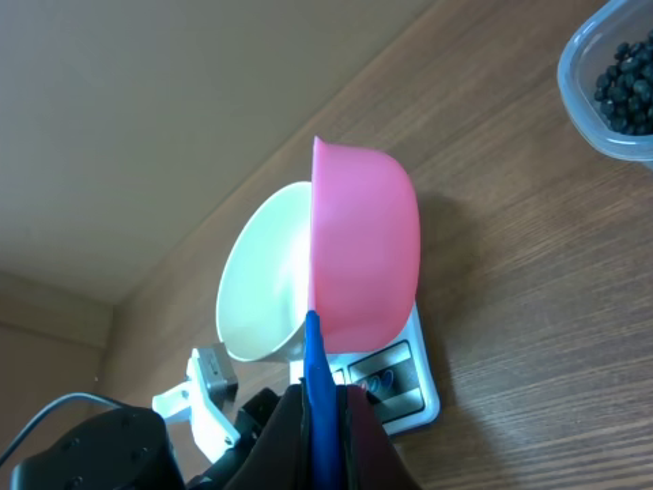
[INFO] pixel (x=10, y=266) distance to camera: 908 millimeters
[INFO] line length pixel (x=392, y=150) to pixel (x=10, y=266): 854 millimeters
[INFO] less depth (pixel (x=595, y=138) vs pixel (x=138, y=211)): pixel (x=595, y=138)
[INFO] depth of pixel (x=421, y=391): 327 millimeters
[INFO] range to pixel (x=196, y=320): 702 millimeters
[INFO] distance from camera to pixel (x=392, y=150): 491 millimeters
